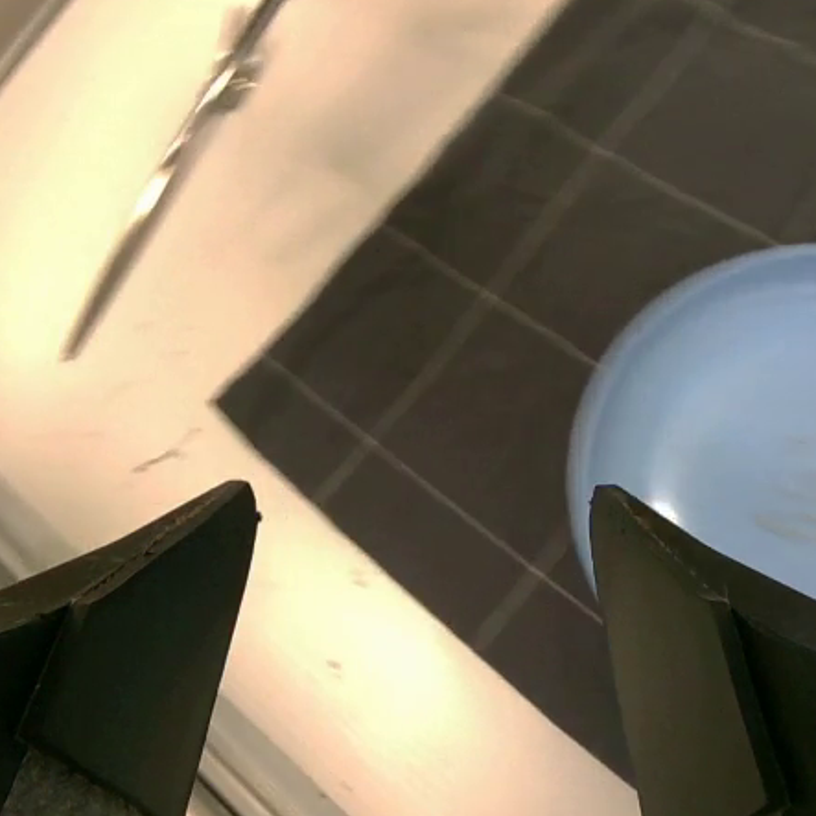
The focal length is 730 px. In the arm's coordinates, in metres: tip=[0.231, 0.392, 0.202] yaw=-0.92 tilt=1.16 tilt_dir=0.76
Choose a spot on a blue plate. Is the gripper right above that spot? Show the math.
Blue plate: at (809, 404)
Going straight down, the gripper lands at: (539, 562)
Error right in the image ≈ 0.117 m
Error up in the image ≈ 0.063 m
Image right, in the arm's axes = (cos(yaw), sin(yaw)) = (cos(-0.92), sin(-0.92)) = (0.606, -0.796)
Image up, in the arm's axes = (-sin(yaw), cos(yaw)) = (0.796, 0.606)
Move = error right × image right + error up × image up = 0.117 × (0.606, -0.796) + 0.063 × (0.796, 0.606) = (0.121, -0.055) m
Target = tip + move = (0.231, 0.392) + (0.121, -0.055) = (0.352, 0.337) m
Distance to move = √(0.121² + (-0.055)²) = 0.133 m
Lined up (within 0.02 m)? 0.133 ≥ 0.02, so no
